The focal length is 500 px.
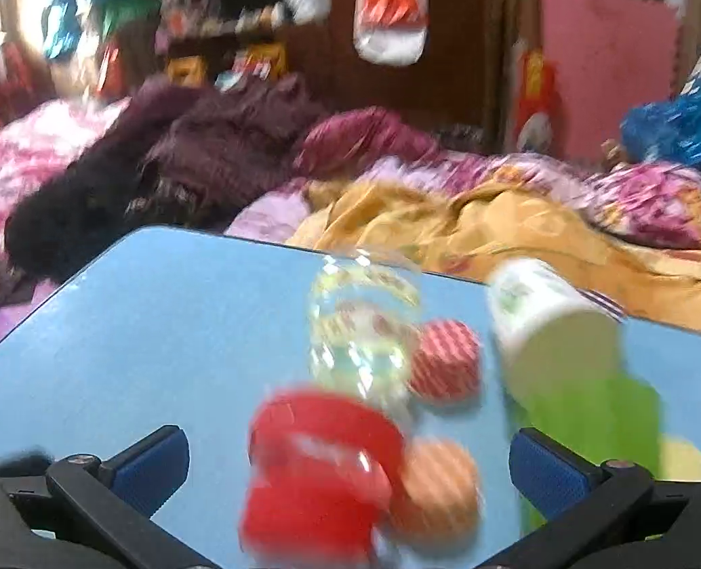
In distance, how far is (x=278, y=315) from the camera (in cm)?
35.1

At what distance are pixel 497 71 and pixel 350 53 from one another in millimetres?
731

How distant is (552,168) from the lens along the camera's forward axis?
1078mm

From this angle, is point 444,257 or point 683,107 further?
point 683,107

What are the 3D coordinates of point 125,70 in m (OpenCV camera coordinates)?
(-1.316, -1.277, 2.584)

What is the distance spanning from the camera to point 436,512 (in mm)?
200

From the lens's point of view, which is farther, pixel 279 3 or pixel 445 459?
pixel 279 3

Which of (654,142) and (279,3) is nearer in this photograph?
(654,142)

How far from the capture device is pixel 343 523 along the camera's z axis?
16.9 cm

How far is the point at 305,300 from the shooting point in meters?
0.362

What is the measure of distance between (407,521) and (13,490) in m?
0.175

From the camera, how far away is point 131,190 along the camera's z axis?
3.411 ft

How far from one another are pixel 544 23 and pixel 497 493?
259.6 cm

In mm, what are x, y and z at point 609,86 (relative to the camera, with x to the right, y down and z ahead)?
(1316, -1029, 2207)

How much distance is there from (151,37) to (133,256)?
2.864 metres

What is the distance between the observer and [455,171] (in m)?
1.209

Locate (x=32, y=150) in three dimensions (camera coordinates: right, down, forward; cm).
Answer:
(-114.4, -50.2, 152.6)

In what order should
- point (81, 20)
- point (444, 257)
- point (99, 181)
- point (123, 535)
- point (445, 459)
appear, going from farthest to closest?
point (81, 20), point (99, 181), point (444, 257), point (445, 459), point (123, 535)

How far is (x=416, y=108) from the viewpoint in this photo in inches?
93.48

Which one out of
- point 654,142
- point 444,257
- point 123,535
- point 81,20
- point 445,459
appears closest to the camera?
point 123,535

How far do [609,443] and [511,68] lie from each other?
243.7 centimetres

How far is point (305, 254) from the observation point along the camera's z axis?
1.355 ft

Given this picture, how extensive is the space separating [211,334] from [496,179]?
35.64 inches
